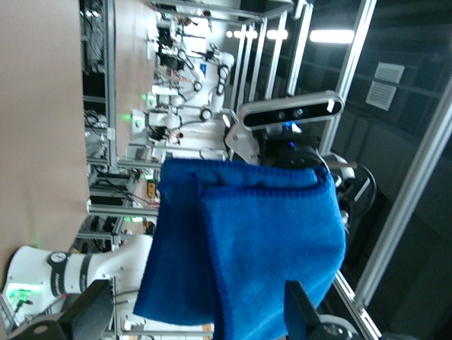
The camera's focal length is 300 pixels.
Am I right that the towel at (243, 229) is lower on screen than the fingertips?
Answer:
No.
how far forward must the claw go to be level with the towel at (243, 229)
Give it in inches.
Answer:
Approx. 1.0 in.
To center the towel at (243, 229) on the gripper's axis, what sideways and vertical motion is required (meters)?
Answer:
Right 0.027 m / up 0.033 m.
